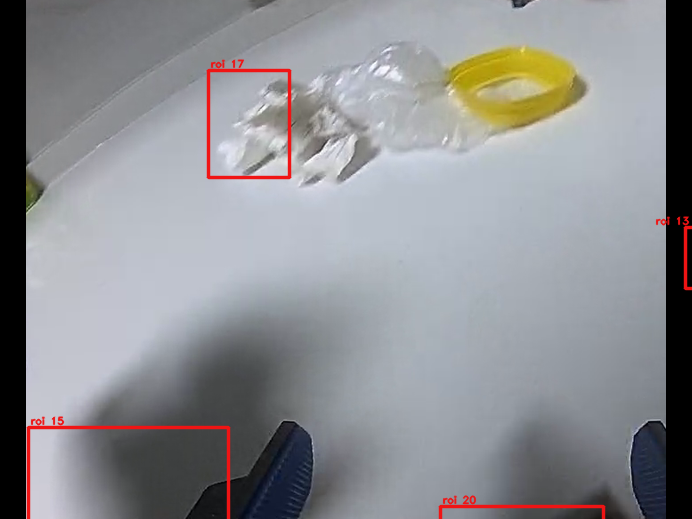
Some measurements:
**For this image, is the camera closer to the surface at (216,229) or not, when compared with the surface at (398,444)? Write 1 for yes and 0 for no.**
0

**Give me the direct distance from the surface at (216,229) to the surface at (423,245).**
roughly 15.6 cm

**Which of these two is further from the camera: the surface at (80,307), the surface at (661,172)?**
the surface at (80,307)

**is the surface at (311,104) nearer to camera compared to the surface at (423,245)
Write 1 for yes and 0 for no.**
0

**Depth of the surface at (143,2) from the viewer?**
roughly 53.7 cm

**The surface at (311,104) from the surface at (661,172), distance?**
roughly 21.6 cm

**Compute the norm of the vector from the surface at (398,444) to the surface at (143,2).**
roughly 55.1 cm

